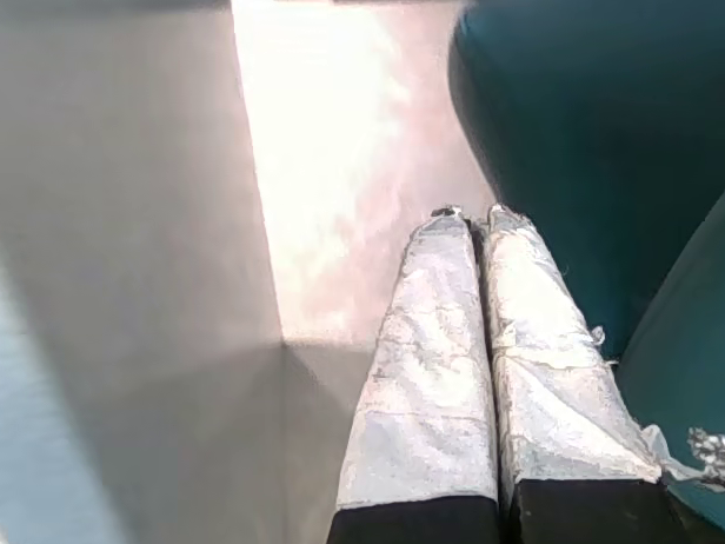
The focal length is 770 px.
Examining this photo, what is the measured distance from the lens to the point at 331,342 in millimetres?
1149

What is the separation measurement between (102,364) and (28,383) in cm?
5.3

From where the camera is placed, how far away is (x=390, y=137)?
1575 mm

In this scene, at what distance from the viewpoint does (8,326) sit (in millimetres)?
197

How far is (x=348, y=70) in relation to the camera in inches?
70.48

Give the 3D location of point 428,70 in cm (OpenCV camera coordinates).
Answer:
(15.7, -47.3, 178.7)

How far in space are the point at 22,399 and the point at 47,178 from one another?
0.206 feet

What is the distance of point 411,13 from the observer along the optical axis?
2.023 m

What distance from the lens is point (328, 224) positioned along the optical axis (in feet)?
4.463

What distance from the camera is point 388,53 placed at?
6.078ft

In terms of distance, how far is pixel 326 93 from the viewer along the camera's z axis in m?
1.705

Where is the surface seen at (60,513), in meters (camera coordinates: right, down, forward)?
(-0.098, 0.079, 0.253)

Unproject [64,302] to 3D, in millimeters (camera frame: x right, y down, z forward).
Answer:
(-88, 9, 230)

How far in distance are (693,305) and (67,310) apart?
0.191 m

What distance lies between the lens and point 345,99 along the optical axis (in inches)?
66.48

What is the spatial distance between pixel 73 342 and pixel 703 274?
191mm
